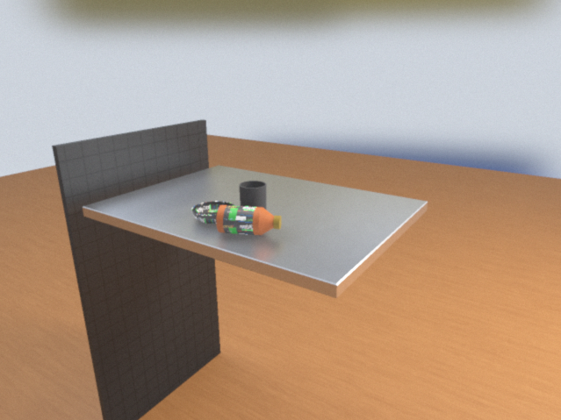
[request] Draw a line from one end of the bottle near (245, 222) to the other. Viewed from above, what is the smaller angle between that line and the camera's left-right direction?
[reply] 10 deg
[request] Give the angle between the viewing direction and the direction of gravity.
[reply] 70 deg
